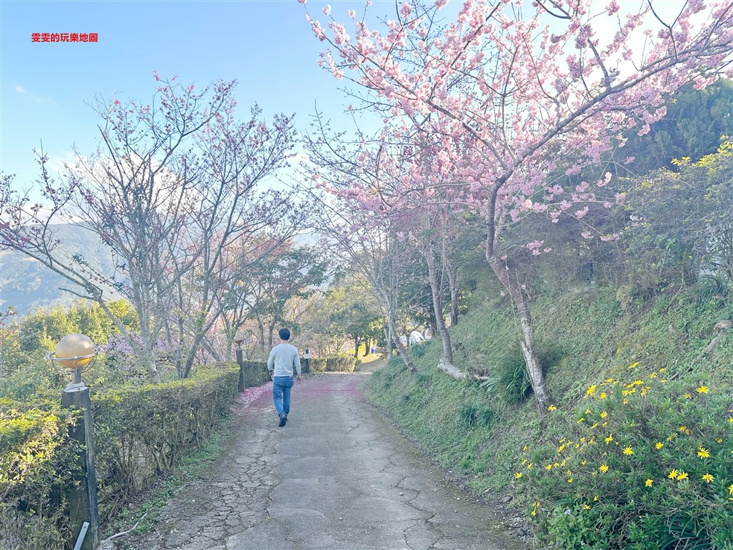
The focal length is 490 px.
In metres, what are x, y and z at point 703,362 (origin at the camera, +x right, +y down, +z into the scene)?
(3.18, 0.83, 4.65)

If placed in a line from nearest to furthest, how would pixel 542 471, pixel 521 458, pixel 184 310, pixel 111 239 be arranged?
1. pixel 542 471
2. pixel 521 458
3. pixel 111 239
4. pixel 184 310

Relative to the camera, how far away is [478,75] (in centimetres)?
641

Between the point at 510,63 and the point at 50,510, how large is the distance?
6188 mm

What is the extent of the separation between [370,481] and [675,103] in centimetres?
788

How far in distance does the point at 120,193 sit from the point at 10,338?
16.0 m

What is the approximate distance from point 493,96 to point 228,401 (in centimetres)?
776

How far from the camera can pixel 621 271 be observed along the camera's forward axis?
7.39m

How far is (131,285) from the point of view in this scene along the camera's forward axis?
28.4 ft

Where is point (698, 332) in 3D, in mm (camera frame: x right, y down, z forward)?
(3501, 604, 5195)

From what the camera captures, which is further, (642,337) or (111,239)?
(111,239)

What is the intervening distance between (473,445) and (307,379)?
64.1ft

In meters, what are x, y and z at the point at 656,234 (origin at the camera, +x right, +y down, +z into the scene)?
(3.56, -0.49, 6.04)

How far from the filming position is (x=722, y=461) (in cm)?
276

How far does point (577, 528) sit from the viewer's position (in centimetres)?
326

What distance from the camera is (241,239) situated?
14.6 m

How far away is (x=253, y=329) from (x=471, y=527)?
2817cm

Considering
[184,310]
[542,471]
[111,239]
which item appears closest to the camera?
[542,471]

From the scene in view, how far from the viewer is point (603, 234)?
7.83m

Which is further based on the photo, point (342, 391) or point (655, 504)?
point (342, 391)

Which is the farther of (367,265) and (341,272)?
(341,272)

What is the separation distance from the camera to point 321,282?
82.7 ft

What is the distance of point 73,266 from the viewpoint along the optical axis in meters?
8.45
